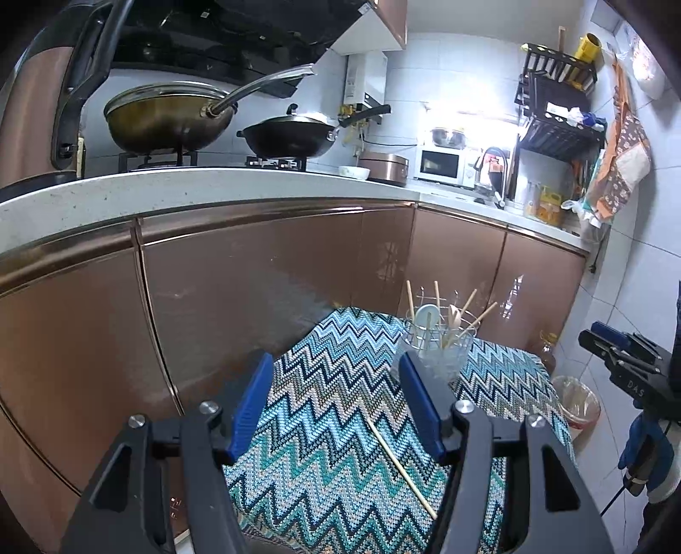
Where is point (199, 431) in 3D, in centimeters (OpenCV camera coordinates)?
(-4.2, 4.4, 6.3)

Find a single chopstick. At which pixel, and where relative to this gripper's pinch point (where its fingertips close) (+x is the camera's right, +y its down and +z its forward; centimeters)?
(399, 465), offset (8.7, 21.6, 16.9)

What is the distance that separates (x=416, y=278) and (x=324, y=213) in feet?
2.96

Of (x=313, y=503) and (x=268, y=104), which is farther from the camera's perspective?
(x=268, y=104)

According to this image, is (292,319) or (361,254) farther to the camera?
(361,254)

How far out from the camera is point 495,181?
1.37 metres

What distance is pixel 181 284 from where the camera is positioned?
0.30 m

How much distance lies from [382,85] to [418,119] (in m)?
0.36

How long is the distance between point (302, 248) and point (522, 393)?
0.57 metres

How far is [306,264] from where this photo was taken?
534 mm

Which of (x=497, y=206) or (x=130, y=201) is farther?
(x=497, y=206)

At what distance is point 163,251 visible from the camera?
10.26 inches

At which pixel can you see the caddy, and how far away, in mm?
(442,349), 430 mm

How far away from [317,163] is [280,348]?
1.21 m

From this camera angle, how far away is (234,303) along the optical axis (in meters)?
0.39

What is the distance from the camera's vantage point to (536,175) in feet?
4.06

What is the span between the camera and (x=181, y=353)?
32.3cm

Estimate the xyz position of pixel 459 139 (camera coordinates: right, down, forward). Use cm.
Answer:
(83.8, -100.7, 143.8)

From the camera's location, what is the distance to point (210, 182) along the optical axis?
0.28 m
